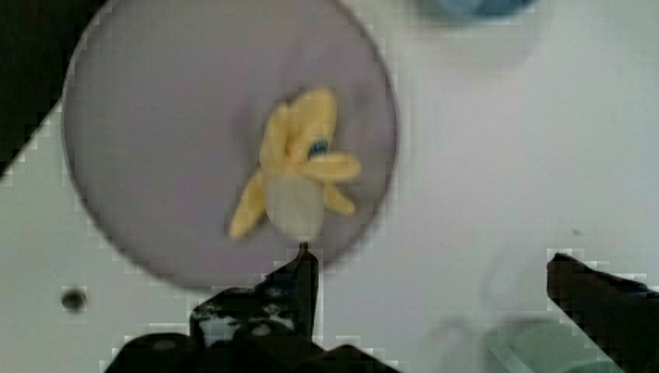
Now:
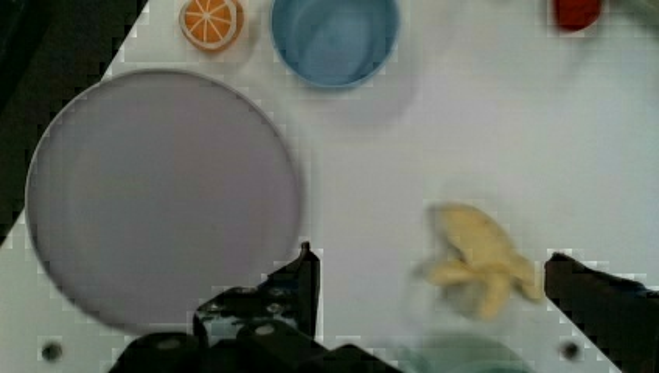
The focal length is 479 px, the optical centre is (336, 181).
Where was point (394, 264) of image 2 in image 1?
hidden
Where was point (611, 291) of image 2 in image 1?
on the gripper
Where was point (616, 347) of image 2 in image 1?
on the gripper
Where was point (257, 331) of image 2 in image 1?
on the gripper
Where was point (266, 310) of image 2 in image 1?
on the gripper
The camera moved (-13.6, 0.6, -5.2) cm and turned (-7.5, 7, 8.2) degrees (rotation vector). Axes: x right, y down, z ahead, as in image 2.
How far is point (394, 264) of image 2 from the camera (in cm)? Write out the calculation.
Same point in image 1: hidden, so can't triangulate
Estimated depth ~ 44.5 cm
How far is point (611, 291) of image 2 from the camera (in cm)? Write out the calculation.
Same point in image 1: it moves with the camera, so can't triangulate
Estimated depth ~ 13.1 cm
